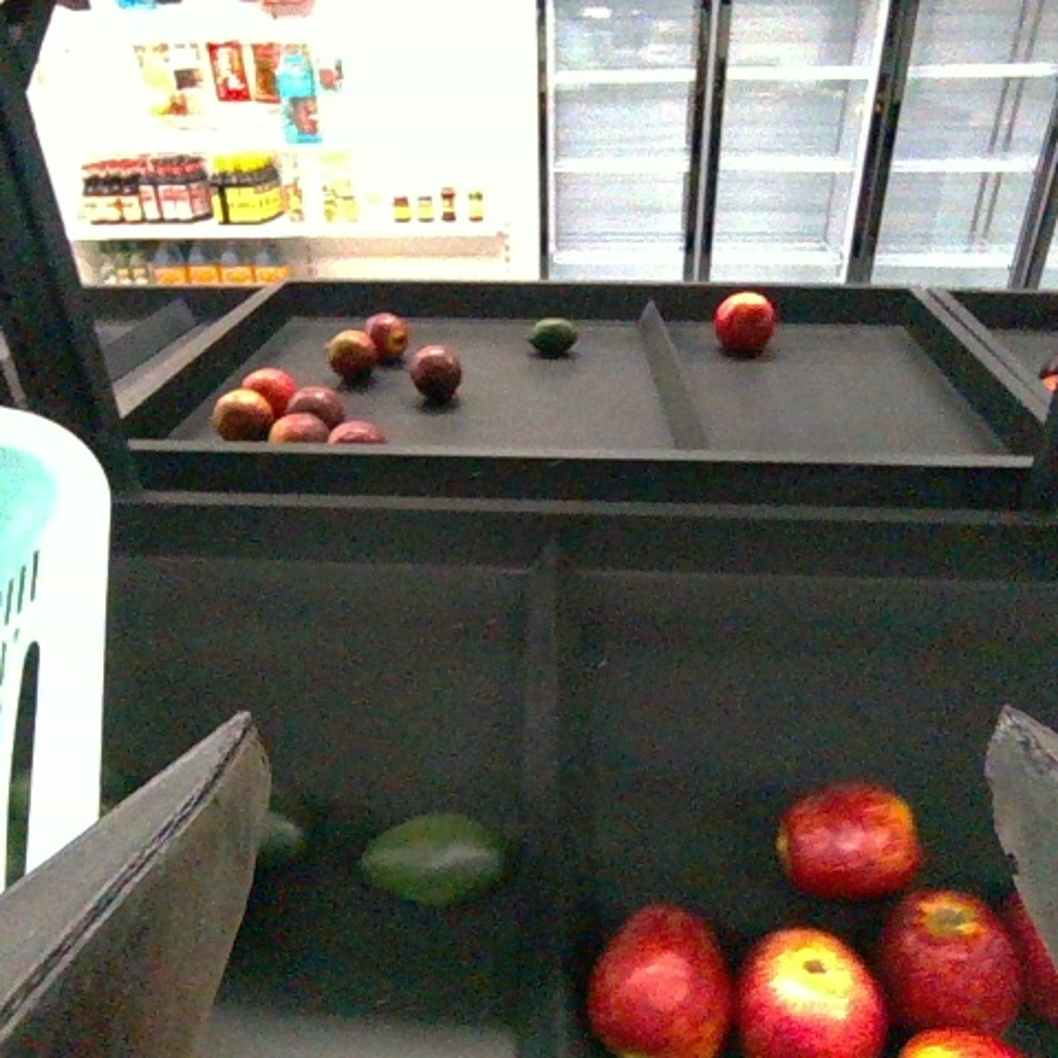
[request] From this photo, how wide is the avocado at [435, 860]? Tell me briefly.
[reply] Looks like 3.3 inches.
